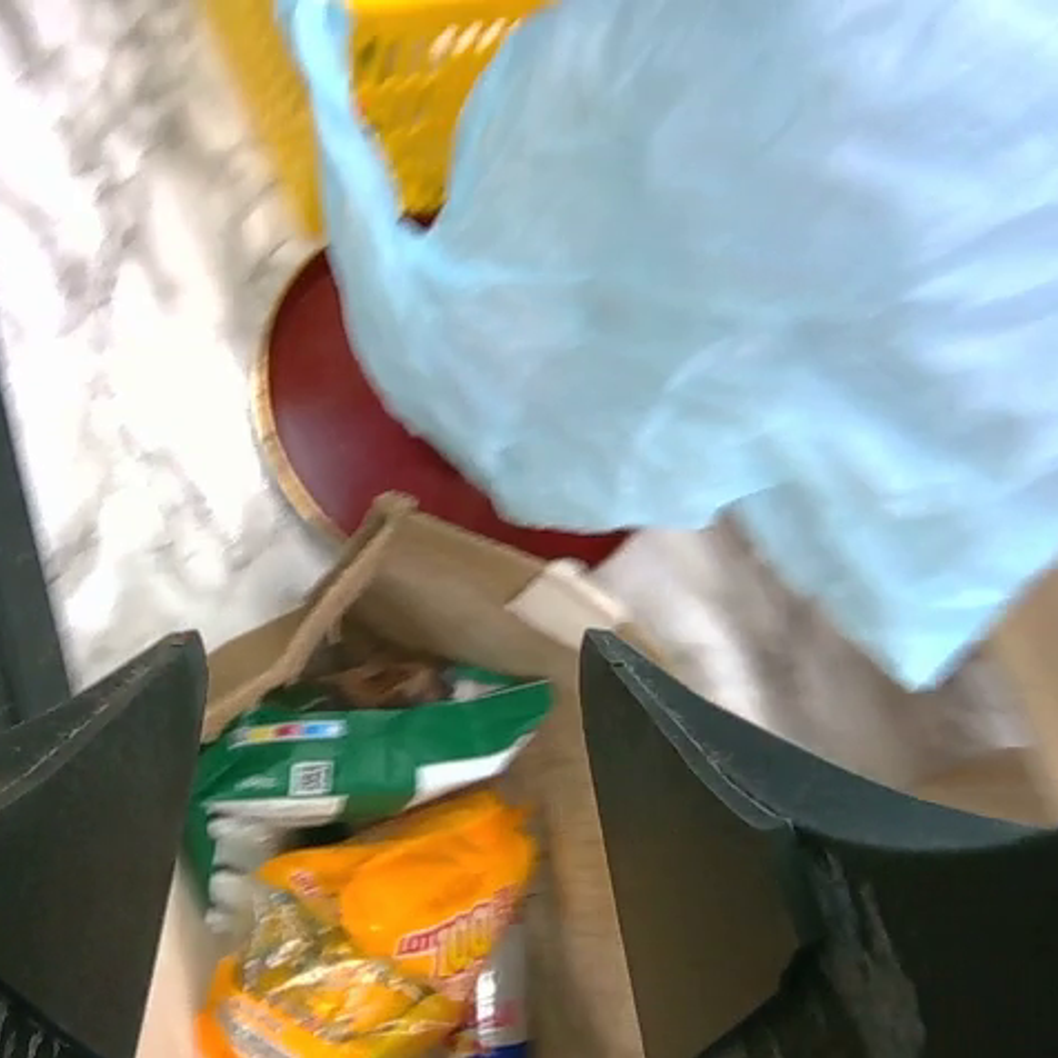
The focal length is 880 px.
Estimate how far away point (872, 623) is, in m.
0.300
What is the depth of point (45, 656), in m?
0.525
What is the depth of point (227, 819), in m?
0.404
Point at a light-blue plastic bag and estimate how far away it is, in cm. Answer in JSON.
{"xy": [783, 261], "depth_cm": 24.6}
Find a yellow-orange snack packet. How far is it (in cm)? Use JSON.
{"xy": [372, 939], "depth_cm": 38.7}
